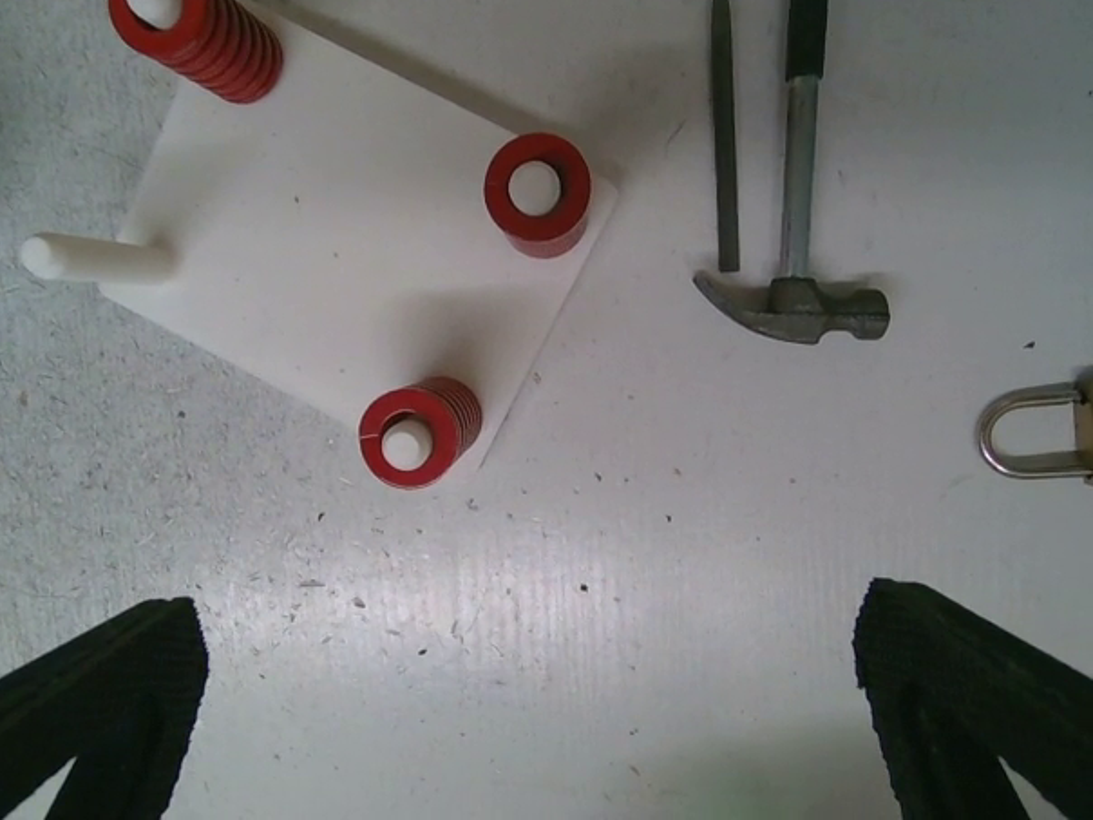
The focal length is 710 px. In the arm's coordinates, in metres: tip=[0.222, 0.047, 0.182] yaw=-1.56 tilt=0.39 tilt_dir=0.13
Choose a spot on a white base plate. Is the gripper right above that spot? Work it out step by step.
White base plate: pixel (346, 272)
Spot straight below the gripper: (544, 435)
Gap right in the picture: about -0.070 m
Gap up in the picture: about 0.061 m
Picture right, in the arm's axes = (cos(yaw), sin(yaw)) = (cos(-1.56), sin(-1.56)) = (0.011, -1.000)
Picture up, in the arm's axes = (-sin(yaw), cos(yaw)) = (1.000, 0.011)
Move = gap right * picture right + gap up * picture up = -0.070 * (0.011, -1.000) + 0.061 * (1.000, 0.011) = (0.060, 0.071) m
Target = tip + move = (0.222, 0.047) + (0.060, 0.071) = (0.282, 0.118) m
Distance to move = sqrt(0.060^2 + 0.071^2) = 0.093 m
Lined up (within 0.02 m)? 0.093 >= 0.02, so no
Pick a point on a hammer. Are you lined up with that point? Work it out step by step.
Hammer: pixel (797, 314)
Spot straight below the gripper: (544, 435)
Gap right in the picture: about 0.087 m
Gap up in the picture: about 0.044 m
Picture right, in the arm's axes = (cos(yaw), sin(yaw)) = (cos(-1.56), sin(-1.56)) = (0.011, -1.000)
Picture up, in the arm's axes = (-sin(yaw), cos(yaw)) = (1.000, 0.011)
Move = gap right * picture right + gap up * picture up = 0.087 * (0.011, -1.000) + 0.044 * (1.000, 0.011) = (0.045, -0.087) m
Target = tip + move = (0.222, 0.047) + (0.045, -0.087) = (0.267, -0.040) m
Distance to move = sqrt(0.045^2 + (-0.087)^2) = 0.098 m
Lined up (within 0.02 m)? 0.098 >= 0.02, so no
